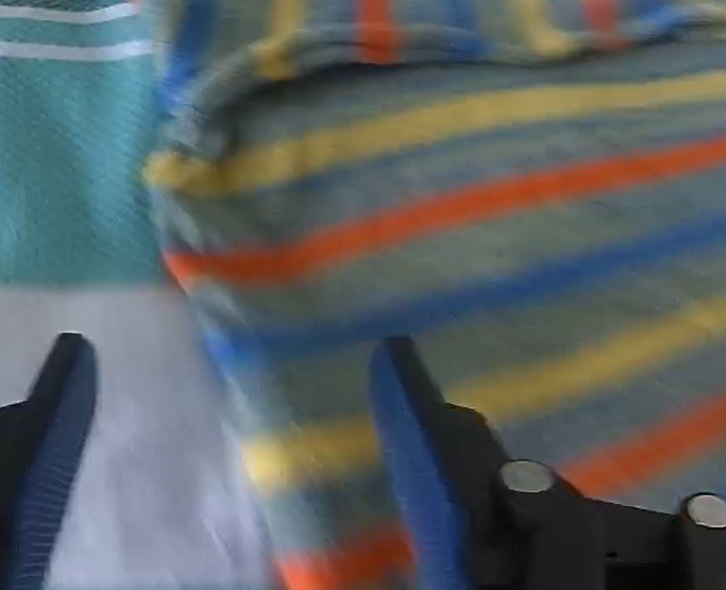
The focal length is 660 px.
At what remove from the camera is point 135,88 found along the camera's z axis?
169 mm

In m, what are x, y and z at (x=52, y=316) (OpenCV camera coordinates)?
(-0.073, 0.007, 0.145)

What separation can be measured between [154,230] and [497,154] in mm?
98

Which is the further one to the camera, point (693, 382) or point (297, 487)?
point (693, 382)

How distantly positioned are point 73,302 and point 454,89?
0.122 meters

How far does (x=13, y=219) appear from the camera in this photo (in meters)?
0.150

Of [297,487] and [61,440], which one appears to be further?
[297,487]

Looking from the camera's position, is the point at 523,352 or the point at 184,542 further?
the point at 523,352

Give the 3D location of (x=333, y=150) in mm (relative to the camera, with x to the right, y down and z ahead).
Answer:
(-8, -38, 173)

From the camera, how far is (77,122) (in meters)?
0.162

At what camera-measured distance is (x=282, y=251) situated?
16.1cm

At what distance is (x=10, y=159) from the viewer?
0.154 meters

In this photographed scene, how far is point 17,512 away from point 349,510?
85mm

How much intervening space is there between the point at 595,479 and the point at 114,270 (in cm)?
13.2

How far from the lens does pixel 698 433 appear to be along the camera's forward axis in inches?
6.58

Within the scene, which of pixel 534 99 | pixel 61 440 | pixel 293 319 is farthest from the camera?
pixel 534 99

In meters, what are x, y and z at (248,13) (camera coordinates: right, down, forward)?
(-0.032, -0.082, 0.178)

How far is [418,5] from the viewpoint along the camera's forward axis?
19.3cm

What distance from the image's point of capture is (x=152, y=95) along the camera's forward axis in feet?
0.557

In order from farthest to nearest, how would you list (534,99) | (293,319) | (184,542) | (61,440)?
(534,99)
(293,319)
(184,542)
(61,440)

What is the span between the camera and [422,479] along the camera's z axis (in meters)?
0.094

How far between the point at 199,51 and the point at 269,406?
0.098 m
